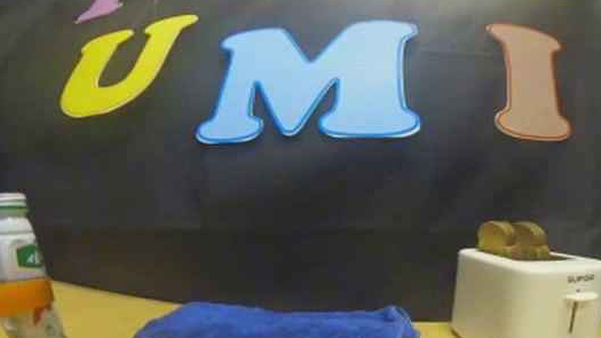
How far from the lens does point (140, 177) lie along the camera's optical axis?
0.643m

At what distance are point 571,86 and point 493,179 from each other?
28.8cm

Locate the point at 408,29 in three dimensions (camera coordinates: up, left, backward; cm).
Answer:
(30.2, -17.4, -55.9)

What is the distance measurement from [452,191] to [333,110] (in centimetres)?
24.1

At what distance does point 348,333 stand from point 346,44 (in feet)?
1.737

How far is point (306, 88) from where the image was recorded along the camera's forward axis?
0.575 meters

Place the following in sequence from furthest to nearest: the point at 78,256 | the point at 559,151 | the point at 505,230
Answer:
the point at 78,256 → the point at 559,151 → the point at 505,230

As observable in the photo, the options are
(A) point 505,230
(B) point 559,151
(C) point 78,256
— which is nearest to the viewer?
(A) point 505,230

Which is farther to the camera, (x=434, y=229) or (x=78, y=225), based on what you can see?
(x=78, y=225)

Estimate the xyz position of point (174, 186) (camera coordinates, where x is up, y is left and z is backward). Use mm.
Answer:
(-24, 237, -616)

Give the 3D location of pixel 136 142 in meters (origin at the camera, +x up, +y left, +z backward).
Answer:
(0.083, 0.346, -0.661)

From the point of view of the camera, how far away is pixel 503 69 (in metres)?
0.514

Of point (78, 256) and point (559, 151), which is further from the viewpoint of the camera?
point (78, 256)

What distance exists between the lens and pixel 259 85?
595 millimetres

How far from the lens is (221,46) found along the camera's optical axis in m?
0.636

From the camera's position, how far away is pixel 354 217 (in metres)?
0.534

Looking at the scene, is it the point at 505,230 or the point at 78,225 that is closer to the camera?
the point at 505,230

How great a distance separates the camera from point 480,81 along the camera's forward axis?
0.520 meters

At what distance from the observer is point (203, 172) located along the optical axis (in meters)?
0.601

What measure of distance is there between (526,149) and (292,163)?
390 mm

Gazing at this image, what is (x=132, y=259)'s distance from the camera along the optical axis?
0.624 metres

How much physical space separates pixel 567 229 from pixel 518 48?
1.290 feet

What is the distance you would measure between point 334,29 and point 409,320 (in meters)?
0.578
